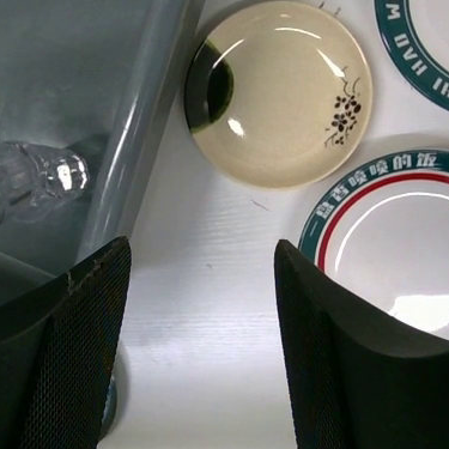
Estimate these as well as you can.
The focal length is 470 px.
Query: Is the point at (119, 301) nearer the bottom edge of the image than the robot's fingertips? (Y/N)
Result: Y.
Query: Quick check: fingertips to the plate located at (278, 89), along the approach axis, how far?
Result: Approx. 9.2 inches.
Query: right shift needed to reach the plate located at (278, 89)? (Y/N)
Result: Y.
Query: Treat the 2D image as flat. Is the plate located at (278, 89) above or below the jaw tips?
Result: Above.
